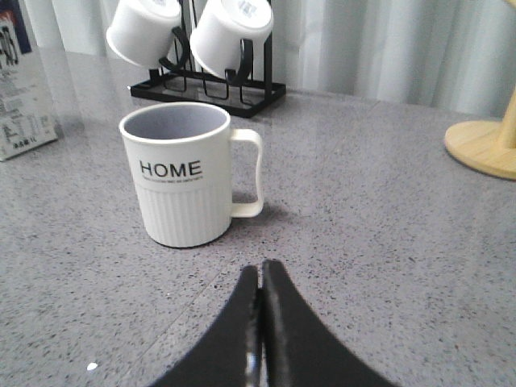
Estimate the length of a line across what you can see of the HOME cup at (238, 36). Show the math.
Actual span ~ 8.0 cm
Edge pixels: (201, 17), (259, 47)
Apparent span = sqrt((259 - 201)**2 + (47 - 17)**2) = 65 px
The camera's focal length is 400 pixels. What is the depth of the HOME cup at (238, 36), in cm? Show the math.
Distance = focal length * actual span / apparent span = 400 * 8.0 / 65 = 49.2 cm
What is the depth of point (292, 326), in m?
0.079
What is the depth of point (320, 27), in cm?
62.8
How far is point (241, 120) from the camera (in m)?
0.564
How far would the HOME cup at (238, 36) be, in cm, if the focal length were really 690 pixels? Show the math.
Distance = focal length * actual span / apparent span = 690 * 8.0 / 65 = 84.9 cm
